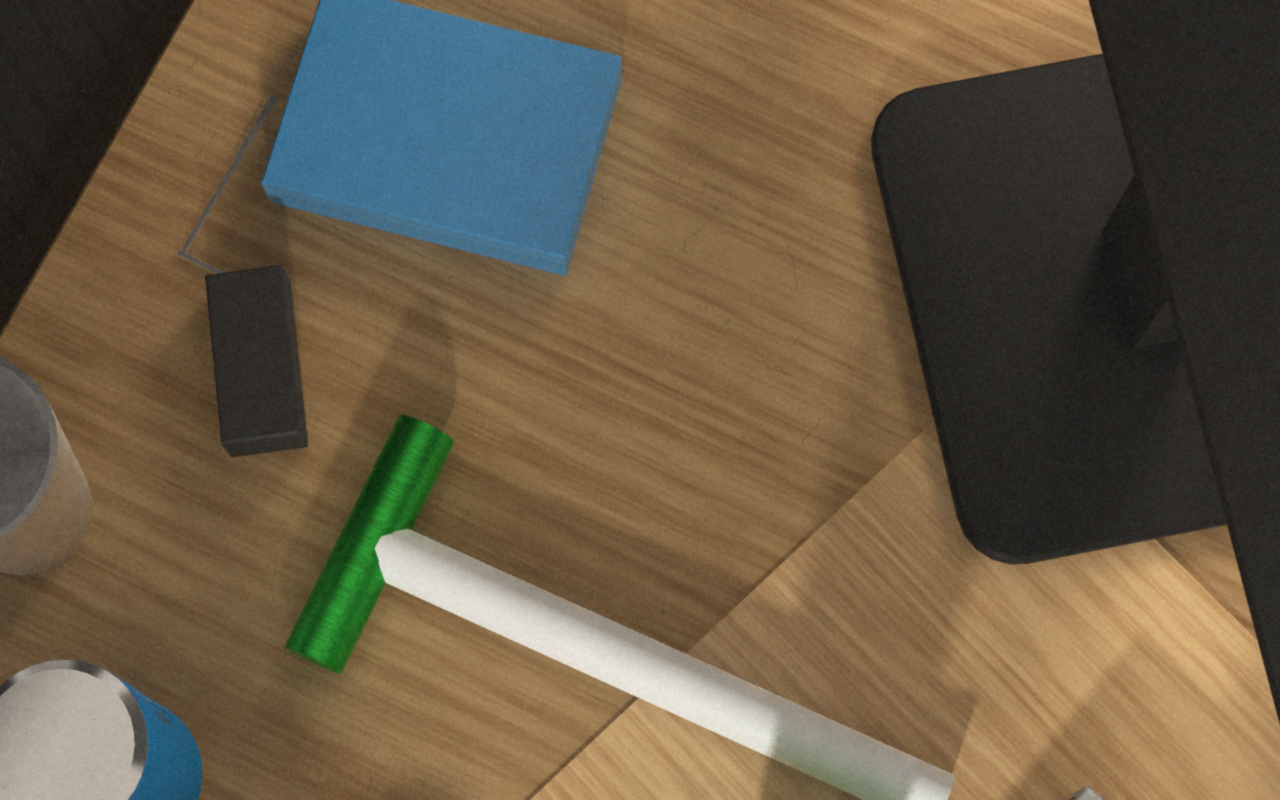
The hex key at (219,191) sits 1.07m from the camera.
Measured from the camera, the block at (256,361) is 1.02m away.
From the look of it, the hammer at (568,632) is 0.99m from the camera.
The range from the camera to the box at (444,130) is 1.05m.
